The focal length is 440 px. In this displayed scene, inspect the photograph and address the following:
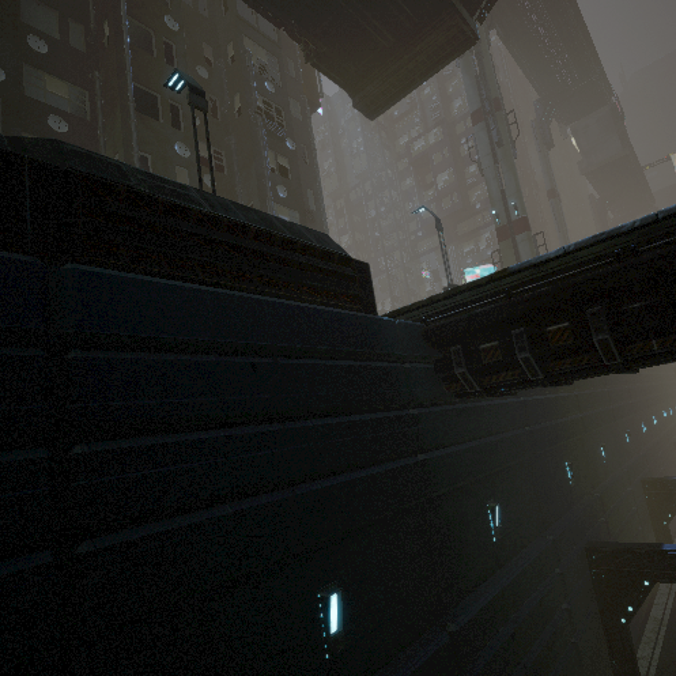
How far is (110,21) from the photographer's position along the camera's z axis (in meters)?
18.2

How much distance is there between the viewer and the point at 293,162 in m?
23.7

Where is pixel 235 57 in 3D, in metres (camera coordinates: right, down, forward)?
(-5.06, -14.00, 23.19)

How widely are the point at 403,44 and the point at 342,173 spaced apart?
162 feet

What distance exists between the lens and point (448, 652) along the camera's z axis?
734cm

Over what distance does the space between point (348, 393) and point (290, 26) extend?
17.6 meters

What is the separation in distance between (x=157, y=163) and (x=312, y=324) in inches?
552

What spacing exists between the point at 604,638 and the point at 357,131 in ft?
213

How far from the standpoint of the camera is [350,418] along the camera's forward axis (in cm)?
719

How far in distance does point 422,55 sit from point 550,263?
54.6 ft

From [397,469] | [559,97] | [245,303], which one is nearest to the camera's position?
[245,303]

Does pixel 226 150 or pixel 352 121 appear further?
pixel 352 121

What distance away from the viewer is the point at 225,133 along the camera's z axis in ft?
75.0

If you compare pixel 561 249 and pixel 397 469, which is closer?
pixel 561 249

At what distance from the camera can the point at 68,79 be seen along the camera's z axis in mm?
17712

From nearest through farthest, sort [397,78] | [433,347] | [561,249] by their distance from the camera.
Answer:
[561,249]
[433,347]
[397,78]

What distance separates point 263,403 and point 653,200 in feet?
276

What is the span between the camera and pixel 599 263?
7203mm

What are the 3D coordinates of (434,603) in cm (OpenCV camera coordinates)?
(181, 497, 775)

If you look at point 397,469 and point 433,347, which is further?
point 433,347

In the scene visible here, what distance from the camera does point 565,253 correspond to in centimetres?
711

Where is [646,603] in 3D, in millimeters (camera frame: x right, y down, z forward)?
(14028, 12061, 18281)

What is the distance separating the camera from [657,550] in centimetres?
1220
